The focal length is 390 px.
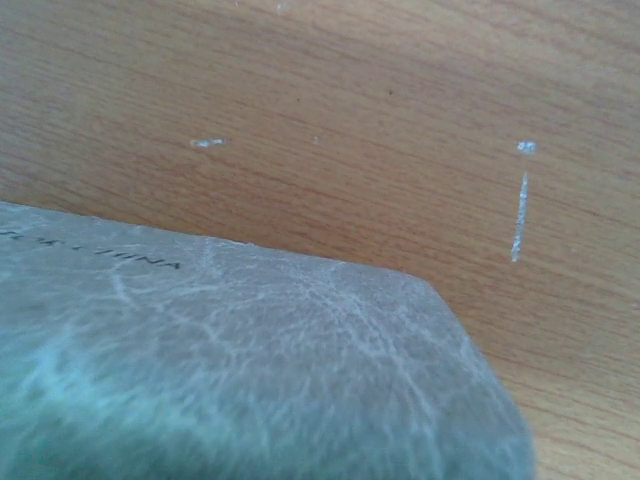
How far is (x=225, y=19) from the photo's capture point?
11.4 centimetres

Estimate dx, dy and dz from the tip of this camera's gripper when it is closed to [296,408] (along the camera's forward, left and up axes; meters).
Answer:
(-0.054, 0.004, 0.015)

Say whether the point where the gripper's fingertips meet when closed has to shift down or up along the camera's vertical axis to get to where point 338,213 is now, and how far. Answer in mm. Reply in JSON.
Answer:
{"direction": "up", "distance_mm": 40}

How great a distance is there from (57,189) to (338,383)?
0.117 m

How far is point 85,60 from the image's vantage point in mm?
119

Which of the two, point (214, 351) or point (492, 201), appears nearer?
point (214, 351)

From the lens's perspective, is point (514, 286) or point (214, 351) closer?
point (214, 351)

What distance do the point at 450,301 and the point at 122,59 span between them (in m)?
0.121

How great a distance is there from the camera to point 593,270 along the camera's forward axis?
4.16 inches

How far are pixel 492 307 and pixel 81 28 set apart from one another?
147 mm

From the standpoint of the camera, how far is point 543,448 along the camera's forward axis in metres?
0.108

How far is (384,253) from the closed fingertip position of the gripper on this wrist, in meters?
0.036

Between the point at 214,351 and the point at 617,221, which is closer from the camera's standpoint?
the point at 214,351

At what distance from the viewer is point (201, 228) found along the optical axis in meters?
0.117

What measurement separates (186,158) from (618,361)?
5.30 inches

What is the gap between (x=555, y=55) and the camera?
4.12 inches

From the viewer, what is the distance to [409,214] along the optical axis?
11.0cm

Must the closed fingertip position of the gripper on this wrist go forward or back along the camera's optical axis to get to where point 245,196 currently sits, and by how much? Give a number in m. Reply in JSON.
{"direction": "forward", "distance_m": 0.019}

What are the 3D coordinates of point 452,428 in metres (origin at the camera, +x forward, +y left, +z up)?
(0.045, -0.015, -0.022)

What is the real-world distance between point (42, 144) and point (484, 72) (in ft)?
0.439

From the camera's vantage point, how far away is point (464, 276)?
0.109m

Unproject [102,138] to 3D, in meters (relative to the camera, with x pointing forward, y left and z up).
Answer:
(0.119, 0.067, 0.031)

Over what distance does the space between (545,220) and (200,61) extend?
0.108 metres

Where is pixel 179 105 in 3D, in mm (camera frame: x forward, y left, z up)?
(116, 42, 40)

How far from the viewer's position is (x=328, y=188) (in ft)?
0.368
